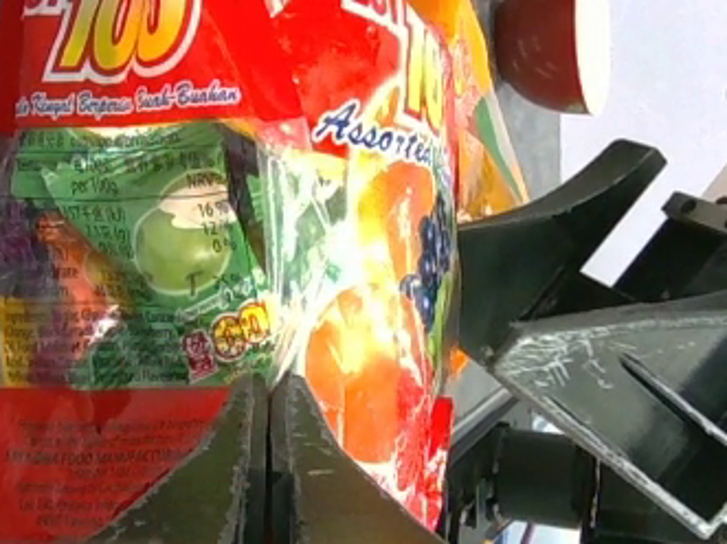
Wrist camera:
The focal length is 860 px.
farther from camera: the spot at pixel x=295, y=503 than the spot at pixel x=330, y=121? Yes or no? No
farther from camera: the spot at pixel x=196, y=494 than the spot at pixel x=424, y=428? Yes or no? No
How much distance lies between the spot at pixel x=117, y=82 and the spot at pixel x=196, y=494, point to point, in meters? 0.080
